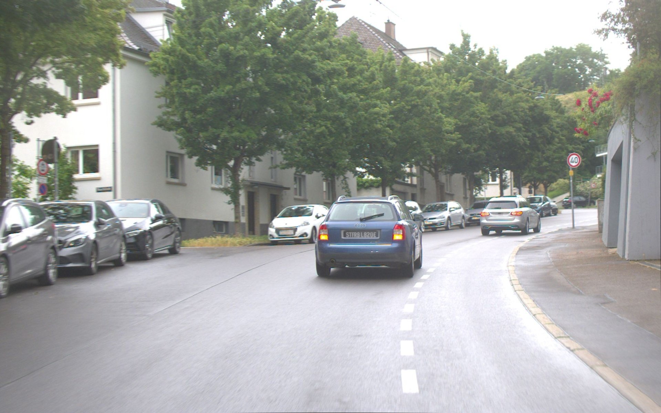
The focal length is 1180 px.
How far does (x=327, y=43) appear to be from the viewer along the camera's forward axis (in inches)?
1752

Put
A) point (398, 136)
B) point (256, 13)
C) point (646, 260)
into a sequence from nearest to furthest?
point (646, 260), point (256, 13), point (398, 136)

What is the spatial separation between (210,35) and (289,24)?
2.90 meters

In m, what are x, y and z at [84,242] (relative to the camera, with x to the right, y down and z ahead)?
(-4.55, 0.74, 21.98)

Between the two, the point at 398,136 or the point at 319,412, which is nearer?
the point at 319,412

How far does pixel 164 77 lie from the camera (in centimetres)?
4595

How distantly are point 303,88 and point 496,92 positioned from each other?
35.4 m

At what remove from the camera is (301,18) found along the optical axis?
43142 mm

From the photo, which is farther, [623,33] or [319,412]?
[623,33]

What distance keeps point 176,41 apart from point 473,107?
2919 cm

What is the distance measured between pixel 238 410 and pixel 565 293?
32.2 ft

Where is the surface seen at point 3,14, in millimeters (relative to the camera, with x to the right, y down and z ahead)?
(-6253, -3588, 22693)

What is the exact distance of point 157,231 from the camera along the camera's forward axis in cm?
2716

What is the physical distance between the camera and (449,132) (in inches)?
2424

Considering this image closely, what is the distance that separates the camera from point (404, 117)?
58816 millimetres

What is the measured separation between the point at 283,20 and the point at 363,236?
25.0 metres

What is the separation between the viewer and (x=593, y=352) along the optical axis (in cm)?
1068

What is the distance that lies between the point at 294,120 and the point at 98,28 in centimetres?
2070

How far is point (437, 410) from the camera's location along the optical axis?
321 inches

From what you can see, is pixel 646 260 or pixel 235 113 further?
pixel 235 113

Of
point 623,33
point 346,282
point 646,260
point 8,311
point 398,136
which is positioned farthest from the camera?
point 398,136

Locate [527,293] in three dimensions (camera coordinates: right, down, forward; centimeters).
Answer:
(290, 131, 1715)

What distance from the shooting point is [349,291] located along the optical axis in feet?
58.2
